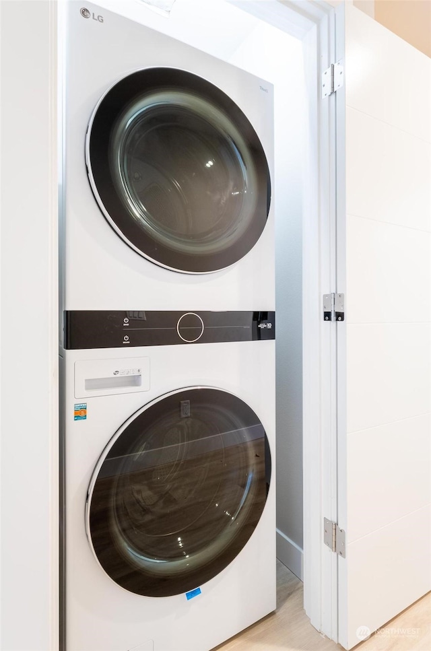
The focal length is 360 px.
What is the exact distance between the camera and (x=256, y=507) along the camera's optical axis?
1184 mm

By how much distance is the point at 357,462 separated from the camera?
3.90 feet

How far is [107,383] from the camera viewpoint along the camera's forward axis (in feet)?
3.14

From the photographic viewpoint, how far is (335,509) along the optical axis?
120 cm

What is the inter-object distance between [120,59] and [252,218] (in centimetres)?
56

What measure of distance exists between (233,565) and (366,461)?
1.82 ft

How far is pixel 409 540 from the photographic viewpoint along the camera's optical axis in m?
1.34

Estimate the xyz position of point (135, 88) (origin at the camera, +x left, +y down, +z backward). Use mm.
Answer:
(213, -628, -945)

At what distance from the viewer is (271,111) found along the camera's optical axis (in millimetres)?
1235

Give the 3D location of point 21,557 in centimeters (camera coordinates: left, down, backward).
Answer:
(35, 42, -65)

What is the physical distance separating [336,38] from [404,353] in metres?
1.11

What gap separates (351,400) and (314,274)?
444 millimetres

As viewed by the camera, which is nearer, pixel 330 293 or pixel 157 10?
pixel 330 293

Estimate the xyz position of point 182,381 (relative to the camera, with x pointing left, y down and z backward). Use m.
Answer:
(0.10, 0.17, -1.06)

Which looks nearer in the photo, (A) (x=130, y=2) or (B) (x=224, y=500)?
(B) (x=224, y=500)

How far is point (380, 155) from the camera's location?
4.07 ft

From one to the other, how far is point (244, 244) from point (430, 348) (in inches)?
35.1

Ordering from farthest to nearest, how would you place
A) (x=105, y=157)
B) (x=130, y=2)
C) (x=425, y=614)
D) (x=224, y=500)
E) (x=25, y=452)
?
(x=130, y=2), (x=425, y=614), (x=224, y=500), (x=105, y=157), (x=25, y=452)

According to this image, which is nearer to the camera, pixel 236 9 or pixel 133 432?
pixel 133 432

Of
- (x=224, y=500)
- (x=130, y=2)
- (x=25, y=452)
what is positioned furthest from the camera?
(x=130, y=2)

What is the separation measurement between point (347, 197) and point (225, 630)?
4.78ft

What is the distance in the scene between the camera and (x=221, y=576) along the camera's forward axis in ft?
3.71

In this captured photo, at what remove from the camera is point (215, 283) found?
43.9 inches
